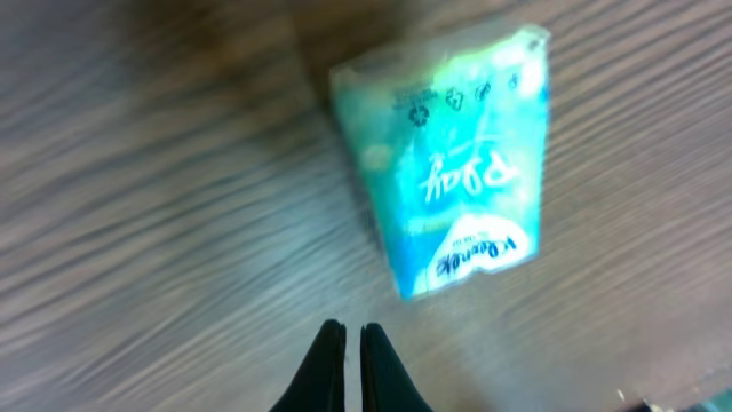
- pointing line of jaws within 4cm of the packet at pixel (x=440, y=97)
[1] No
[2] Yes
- 1
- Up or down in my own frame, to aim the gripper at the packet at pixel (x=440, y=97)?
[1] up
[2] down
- 1
